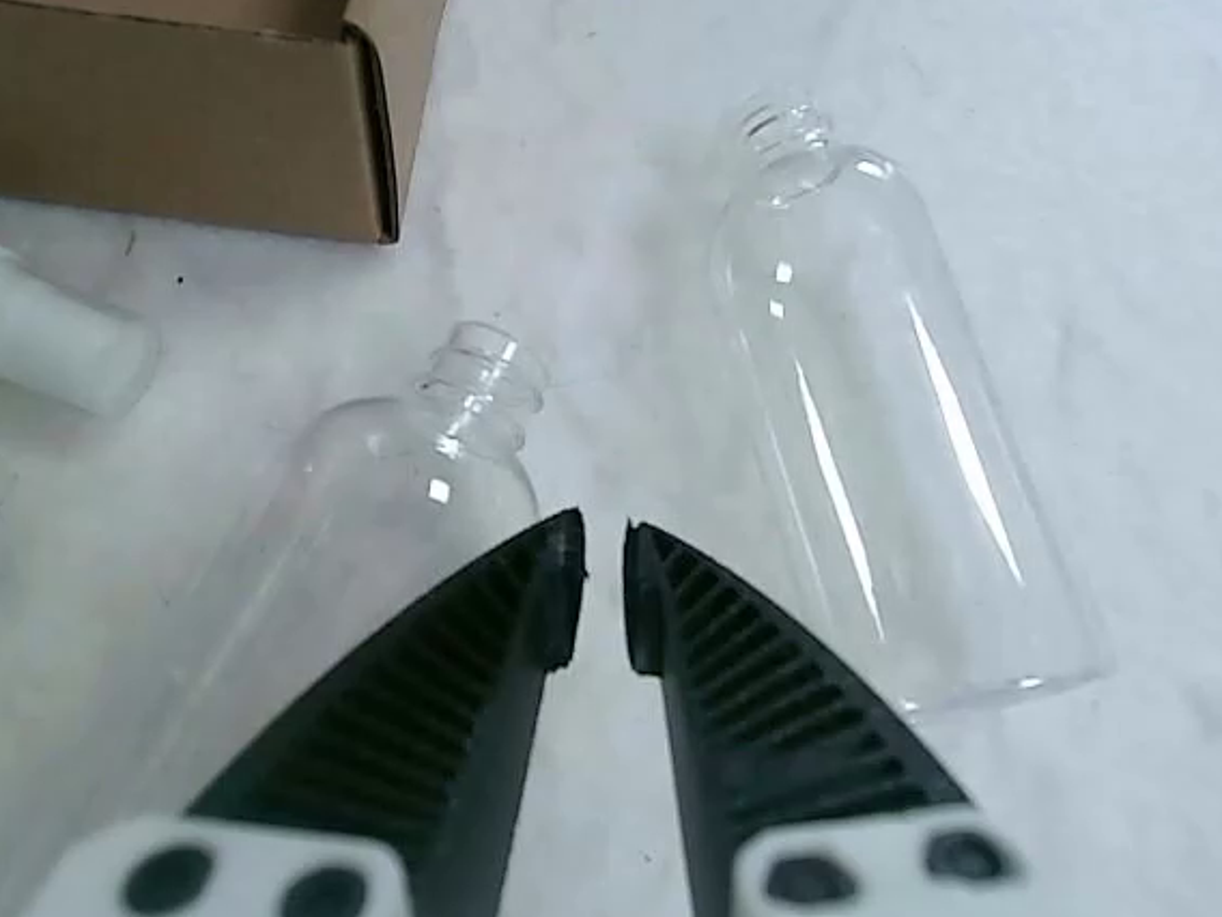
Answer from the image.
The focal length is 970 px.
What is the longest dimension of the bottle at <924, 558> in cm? About 13.1 cm
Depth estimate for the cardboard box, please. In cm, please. About 14.4 cm
